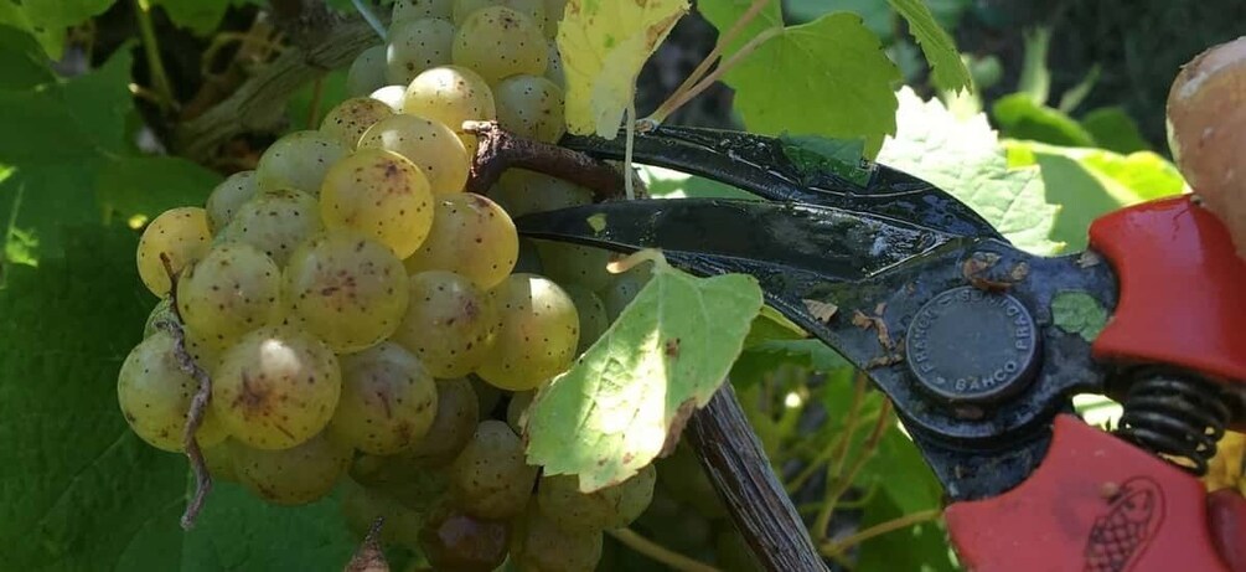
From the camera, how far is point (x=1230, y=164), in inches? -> 8.4 in
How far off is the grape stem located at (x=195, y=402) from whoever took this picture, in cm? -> 20.4 cm
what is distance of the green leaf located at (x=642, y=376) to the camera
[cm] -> 21.3 cm
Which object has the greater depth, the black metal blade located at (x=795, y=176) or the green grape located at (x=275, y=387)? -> the black metal blade
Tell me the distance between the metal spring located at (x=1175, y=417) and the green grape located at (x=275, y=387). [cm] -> 9.8 cm
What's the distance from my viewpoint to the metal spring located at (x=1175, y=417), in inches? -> 8.5 in
